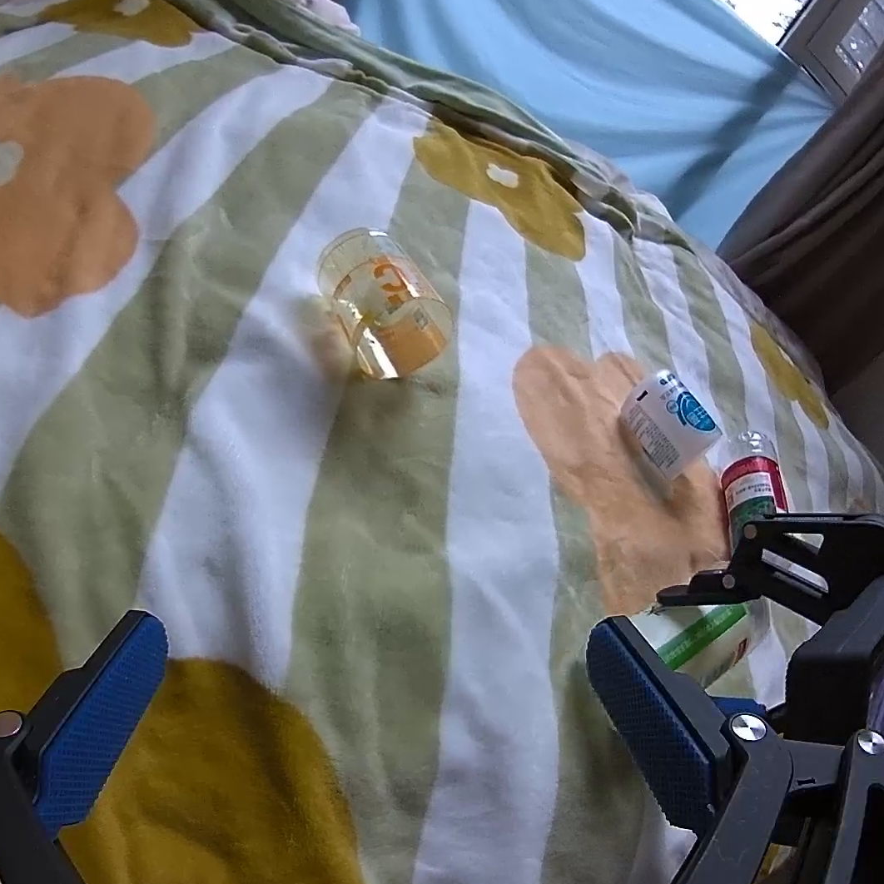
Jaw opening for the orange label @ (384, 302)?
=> Roughly 5.6 cm.
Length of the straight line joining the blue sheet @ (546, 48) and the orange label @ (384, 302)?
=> Roughly 104.6 cm.
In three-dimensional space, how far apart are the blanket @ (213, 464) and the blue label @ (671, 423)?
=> Roughly 33.0 cm.
